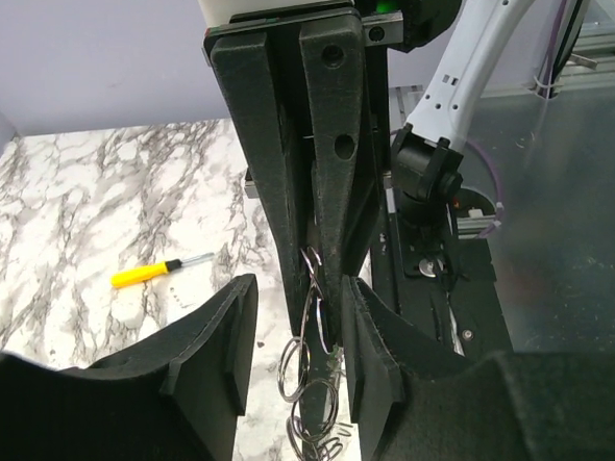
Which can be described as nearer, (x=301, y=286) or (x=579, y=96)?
(x=301, y=286)

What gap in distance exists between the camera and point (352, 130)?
0.510 feet

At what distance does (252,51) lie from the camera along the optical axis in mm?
147

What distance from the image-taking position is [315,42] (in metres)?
0.143

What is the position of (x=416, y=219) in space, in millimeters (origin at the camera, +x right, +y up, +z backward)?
(146, 15, -545)

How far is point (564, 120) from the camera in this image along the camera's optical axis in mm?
663

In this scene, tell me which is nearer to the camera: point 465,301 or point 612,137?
point 465,301

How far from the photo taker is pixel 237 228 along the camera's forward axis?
0.616 metres

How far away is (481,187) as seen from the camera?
1.976ft

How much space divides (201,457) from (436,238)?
50.6 centimetres

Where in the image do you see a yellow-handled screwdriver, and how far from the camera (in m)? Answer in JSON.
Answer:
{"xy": [147, 275], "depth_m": 0.572}

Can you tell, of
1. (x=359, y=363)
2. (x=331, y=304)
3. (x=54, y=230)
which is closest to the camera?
(x=359, y=363)

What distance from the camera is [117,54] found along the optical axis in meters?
0.726

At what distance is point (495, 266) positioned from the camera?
20.45 inches

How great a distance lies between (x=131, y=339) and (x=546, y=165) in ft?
2.107

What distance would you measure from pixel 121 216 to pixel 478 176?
56.6 centimetres

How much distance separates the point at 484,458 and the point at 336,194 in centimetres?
12.9

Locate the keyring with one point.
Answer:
[304, 322]

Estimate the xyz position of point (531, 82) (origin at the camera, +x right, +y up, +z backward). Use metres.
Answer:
(0.399, 0.264, -0.715)
